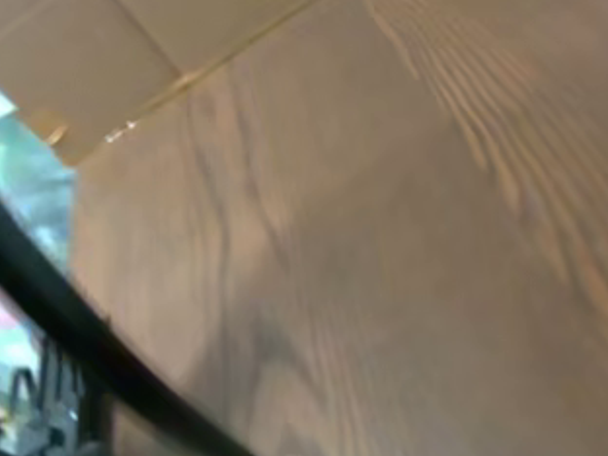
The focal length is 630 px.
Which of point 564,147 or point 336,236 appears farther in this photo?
point 336,236

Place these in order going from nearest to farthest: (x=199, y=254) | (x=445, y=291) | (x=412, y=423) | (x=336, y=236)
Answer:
(x=412, y=423), (x=445, y=291), (x=336, y=236), (x=199, y=254)

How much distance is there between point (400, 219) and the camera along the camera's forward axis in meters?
0.507

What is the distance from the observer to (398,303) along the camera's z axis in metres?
0.454

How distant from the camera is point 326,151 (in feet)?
2.043

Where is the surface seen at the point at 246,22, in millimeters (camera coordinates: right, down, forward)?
(-72, -267, 857)

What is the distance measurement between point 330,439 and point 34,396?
0.257 meters

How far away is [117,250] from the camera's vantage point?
0.719 metres

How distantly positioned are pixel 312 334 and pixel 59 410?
20.5 cm

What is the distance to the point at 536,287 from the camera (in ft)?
1.308

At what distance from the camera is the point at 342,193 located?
0.568m

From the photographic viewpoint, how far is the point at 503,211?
454 mm

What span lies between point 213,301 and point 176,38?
0.428 metres

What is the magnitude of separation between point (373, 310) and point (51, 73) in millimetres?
606

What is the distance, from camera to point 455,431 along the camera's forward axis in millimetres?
367

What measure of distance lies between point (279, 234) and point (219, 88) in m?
0.326

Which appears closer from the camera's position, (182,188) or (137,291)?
(137,291)

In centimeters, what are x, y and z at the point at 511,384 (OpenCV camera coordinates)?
(12.5, 9.5, 36.6)

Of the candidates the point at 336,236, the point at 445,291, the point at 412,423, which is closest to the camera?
the point at 412,423

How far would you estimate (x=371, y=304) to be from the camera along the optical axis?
467 millimetres

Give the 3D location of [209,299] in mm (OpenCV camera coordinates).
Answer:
(-83, 64, 576)

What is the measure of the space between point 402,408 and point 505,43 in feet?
1.178

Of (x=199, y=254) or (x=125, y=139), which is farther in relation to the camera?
(x=125, y=139)
